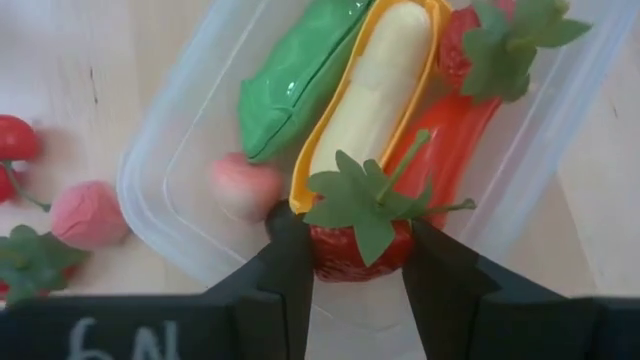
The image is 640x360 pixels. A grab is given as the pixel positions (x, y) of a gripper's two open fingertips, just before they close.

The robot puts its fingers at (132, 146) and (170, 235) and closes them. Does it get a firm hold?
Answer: No

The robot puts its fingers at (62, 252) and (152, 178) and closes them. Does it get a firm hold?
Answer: No

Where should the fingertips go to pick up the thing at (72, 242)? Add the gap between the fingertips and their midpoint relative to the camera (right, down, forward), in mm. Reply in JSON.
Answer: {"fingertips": [[100, 272], [108, 162]], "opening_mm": 55, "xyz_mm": [-108, 18, 163]}

